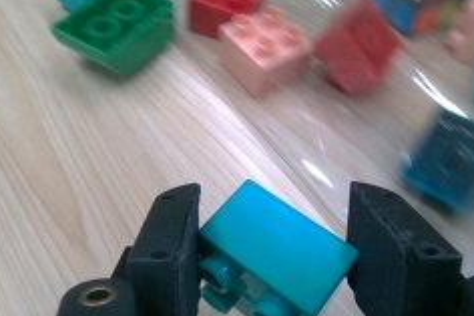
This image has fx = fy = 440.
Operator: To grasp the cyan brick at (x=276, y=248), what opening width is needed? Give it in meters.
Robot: 0.03 meters
